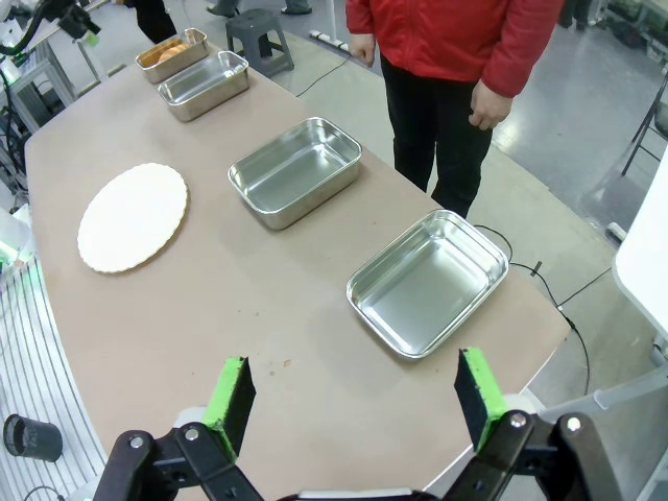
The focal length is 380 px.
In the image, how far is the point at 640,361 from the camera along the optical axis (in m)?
1.158

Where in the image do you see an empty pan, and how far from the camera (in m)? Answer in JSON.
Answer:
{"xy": [428, 281], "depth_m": 0.487}

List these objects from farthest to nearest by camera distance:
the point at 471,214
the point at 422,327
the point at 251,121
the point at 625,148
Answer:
1. the point at 625,148
2. the point at 471,214
3. the point at 251,121
4. the point at 422,327

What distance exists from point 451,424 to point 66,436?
0.680 m

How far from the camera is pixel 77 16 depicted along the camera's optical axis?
515 millimetres

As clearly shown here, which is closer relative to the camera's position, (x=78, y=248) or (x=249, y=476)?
(x=249, y=476)

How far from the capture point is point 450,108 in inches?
33.89

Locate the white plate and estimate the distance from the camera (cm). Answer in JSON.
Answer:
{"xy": [133, 217], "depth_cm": 57.9}

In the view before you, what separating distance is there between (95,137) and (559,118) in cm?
232.3

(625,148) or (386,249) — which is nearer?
(386,249)

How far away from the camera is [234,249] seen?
21.11 inches

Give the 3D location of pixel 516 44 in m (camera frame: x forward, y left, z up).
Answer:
(0.550, -0.329, 0.388)

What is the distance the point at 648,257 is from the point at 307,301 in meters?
0.563

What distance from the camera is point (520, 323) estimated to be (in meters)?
0.445

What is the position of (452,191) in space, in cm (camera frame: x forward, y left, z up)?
(114.0, -37.2, 21.1)

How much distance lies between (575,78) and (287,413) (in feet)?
9.455

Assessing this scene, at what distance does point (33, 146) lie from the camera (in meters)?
0.766

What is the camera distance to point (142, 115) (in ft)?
2.431

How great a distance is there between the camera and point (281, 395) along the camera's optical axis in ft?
1.407
